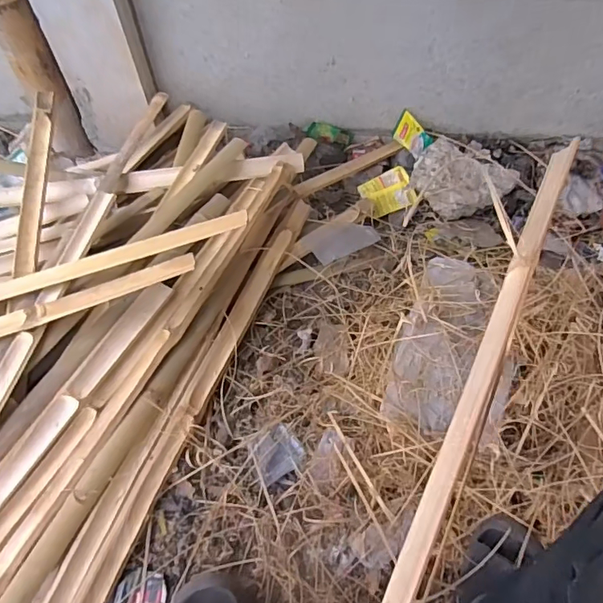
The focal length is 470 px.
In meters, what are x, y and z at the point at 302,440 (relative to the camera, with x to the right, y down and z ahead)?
(0.004, 0.233, 0.783)

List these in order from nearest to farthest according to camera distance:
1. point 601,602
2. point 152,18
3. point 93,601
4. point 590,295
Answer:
point 601,602 → point 93,601 → point 590,295 → point 152,18

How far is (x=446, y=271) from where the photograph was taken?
0.873 metres

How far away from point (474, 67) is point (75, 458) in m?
1.098

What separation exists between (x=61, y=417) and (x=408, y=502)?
0.551 m

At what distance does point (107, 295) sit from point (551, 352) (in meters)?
0.740

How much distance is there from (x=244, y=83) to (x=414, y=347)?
73.8 centimetres

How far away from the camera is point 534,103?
1092mm

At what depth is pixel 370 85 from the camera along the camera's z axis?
1100 mm

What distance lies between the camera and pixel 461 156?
3.483 ft

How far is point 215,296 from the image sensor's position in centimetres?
87.9

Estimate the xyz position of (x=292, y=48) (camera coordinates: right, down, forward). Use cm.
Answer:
(-1.5, -54.7, 104.6)

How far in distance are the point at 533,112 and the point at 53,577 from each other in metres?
1.307

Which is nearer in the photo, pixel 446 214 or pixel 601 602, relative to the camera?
pixel 601 602

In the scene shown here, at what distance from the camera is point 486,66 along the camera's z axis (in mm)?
1036

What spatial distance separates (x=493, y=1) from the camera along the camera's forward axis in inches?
36.72

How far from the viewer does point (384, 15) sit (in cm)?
97.8

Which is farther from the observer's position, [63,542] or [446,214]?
[446,214]

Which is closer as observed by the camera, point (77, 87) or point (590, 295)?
point (590, 295)

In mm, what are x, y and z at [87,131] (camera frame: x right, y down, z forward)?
(-506, -405, 1195)

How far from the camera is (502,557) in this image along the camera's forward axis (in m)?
0.638

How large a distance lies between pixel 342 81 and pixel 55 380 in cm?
85.5

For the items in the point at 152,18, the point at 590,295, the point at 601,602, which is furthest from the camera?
the point at 152,18
